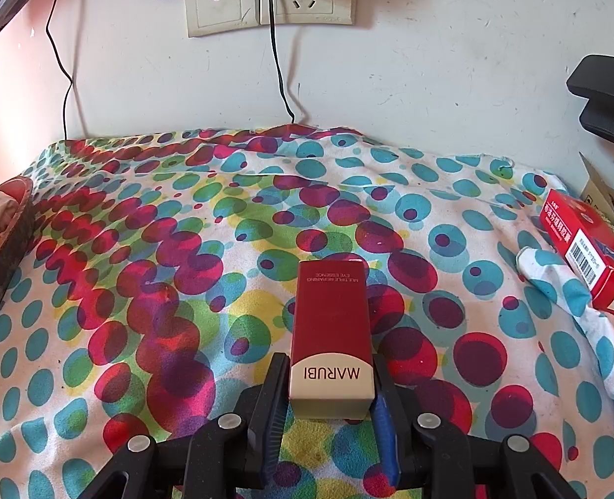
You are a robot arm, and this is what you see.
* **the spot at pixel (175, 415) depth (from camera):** 10.7 cm
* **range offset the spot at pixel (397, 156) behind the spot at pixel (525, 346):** 13.0 cm
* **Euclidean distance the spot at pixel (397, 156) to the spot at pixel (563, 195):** 14.3 cm
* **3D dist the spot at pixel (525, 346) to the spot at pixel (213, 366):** 14.8 cm
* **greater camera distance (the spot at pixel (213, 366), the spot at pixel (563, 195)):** the spot at pixel (563, 195)
